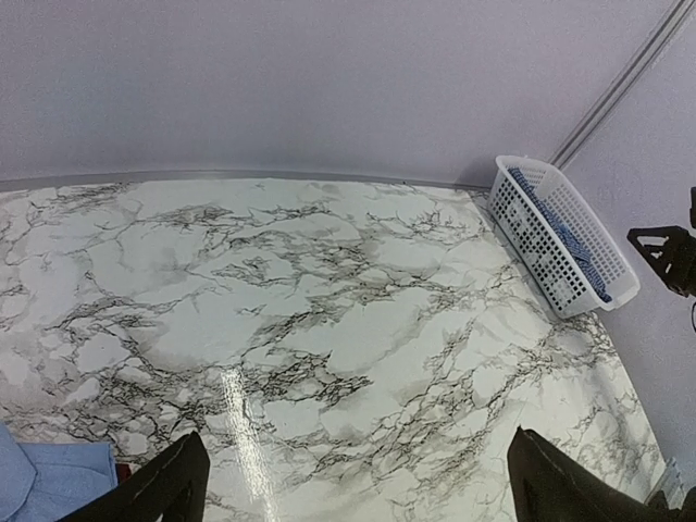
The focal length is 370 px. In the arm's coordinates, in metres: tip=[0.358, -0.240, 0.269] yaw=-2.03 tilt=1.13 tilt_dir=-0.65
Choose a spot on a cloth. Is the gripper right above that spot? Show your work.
Cloth: at (85, 477)
Where the gripper would land: (253, 490)
Gap right in the image ≈ -0.140 m
Gap up in the image ≈ -0.020 m, after correcting for the viewing angle (in raw pixels, the point is above the landing spot)
Image right, in the arm's axes = (cos(yaw), sin(yaw)) = (cos(-2.03), sin(-2.03)) = (-0.443, -0.896)
Image up, in the arm's axes = (-sin(yaw), cos(yaw)) = (0.896, -0.443)
Move = gap right × image right + gap up × image up = -0.140 × (-0.443, -0.896) + (-0.020) × (0.896, -0.443) = (0.044, 0.134) m
New position = tip + move = (0.358, -0.240) + (0.044, 0.134) = (0.402, -0.106) m
Length of the move = √(0.044² + 0.134²) = 0.141 m
Lined up (within 0.02 m)? 0.141 ≥ 0.02, so no
